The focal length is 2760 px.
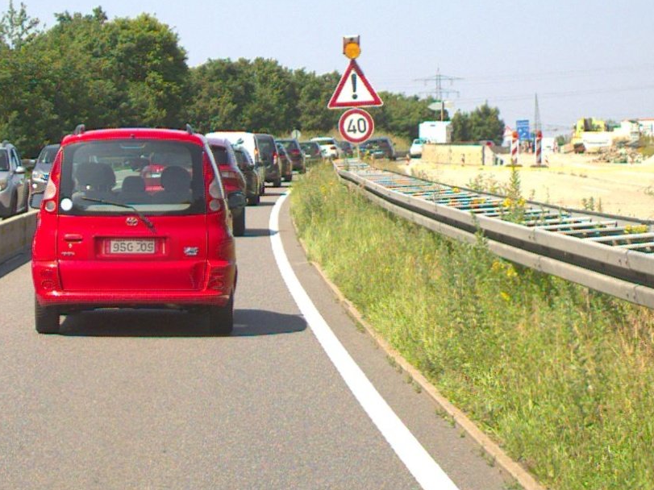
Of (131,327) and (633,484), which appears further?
(131,327)

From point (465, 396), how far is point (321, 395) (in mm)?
1256

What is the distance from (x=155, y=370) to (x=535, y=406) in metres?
4.72

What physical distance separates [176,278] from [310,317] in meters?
3.39

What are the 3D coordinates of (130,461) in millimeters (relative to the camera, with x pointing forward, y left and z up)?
(13399, 955, -1045)

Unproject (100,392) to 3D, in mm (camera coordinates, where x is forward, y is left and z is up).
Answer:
(17093, 1400, -911)

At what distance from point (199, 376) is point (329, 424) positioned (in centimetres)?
322

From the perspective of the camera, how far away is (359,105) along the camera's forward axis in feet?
193

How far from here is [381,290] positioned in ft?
83.4

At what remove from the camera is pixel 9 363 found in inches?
757

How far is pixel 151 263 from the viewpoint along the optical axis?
21.4 meters

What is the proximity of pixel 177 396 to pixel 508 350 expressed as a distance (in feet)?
6.62

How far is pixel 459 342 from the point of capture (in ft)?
62.0

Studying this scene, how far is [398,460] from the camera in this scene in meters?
13.5

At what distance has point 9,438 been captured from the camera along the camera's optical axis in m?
14.3

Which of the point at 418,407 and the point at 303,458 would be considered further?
the point at 418,407

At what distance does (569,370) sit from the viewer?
51.3 ft

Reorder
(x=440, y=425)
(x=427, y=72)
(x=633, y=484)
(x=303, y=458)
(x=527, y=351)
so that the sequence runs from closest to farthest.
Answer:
(x=633, y=484)
(x=303, y=458)
(x=440, y=425)
(x=527, y=351)
(x=427, y=72)

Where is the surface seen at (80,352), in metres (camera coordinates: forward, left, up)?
(20.10, 1.80, -0.78)

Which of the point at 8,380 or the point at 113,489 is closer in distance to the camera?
the point at 113,489

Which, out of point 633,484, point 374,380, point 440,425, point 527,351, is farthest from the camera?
point 374,380

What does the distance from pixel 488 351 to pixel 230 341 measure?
4758 mm

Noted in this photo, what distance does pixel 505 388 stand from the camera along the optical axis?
15.9m
